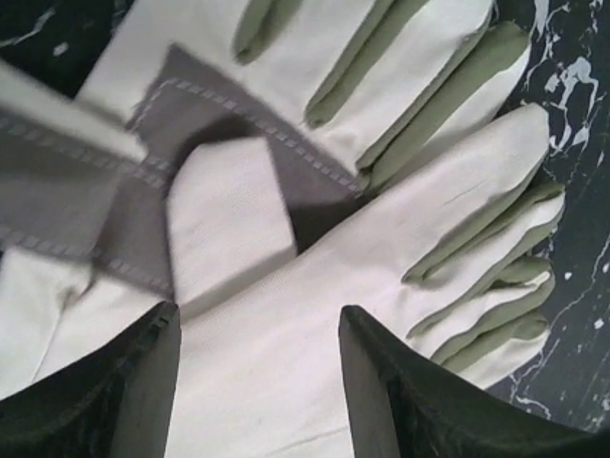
Input: What distance is there between the spot at (x=89, y=122) and the spot at (x=420, y=332) (cm)? Answer in JSON.
Output: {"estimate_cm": 16}
Input: What distance is there between the spot at (x=318, y=425) and the spot at (x=227, y=147) (cm)? Answer in JSON.
Output: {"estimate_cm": 14}
Input: What distance is there between the spot at (x=208, y=263) and the spot at (x=292, y=106) (cm)? Answer in JSON.
Output: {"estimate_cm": 6}
Input: Depth to the spot at (x=420, y=332), please. Answer in cm. Answer in JSON.
Output: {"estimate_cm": 25}
Input: How much more distant from the viewpoint is the spot at (x=517, y=3) than the spot at (x=89, y=122) (cm)? Answer in JSON.
Output: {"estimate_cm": 6}
Input: depth of the spot at (x=208, y=263)
Answer in cm. Answer in JSON.
Output: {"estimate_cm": 20}
Input: What depth would a depth sensor at the camera report for the spot at (x=318, y=425) (cm)? Answer in JSON.
Output: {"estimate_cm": 26}
